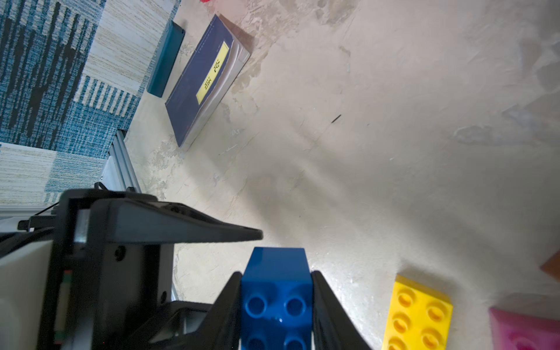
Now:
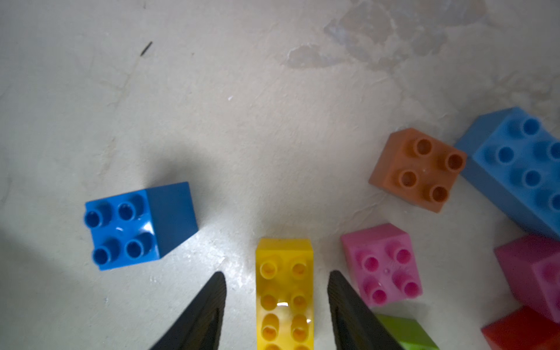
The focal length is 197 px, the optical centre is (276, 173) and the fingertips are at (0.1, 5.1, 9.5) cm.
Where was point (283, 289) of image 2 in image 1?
[417, 324]
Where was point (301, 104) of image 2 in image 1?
[461, 174]
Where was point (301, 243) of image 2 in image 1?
[439, 294]
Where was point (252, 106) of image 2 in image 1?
[410, 168]
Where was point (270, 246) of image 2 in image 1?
[407, 284]
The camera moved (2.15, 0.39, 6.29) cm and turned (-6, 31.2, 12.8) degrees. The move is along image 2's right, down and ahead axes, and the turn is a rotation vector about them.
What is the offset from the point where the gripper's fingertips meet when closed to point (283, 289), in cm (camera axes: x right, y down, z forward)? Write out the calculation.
Same point in image 1: (417, 324)
Lens distortion: small, but non-square pixels can throw off triangulation
Estimated depth: about 10.7 cm
Right of the camera: about 0.4 cm
Down from the camera: about 5.9 cm
Offset = (right, down, depth) - fingertips = (0.4, 5.9, 10.7) - (0.1, 5.1, 9.5) = (0.3, 0.8, 1.2) cm
Between the fingers? maybe
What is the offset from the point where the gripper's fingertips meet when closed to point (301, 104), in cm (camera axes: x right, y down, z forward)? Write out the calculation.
Same point in image 1: (461, 174)
Lens distortion: small, but non-square pixels can throw off triangulation
Estimated depth: about 12.4 cm
Right of the camera: about 1.5 cm
Down from the camera: about -4.0 cm
Offset = (right, down, depth) - fingertips = (1.5, -4.0, 12.4) - (0.1, 5.1, 9.5) = (1.4, -9.1, 2.9) cm
Between the fingers? no
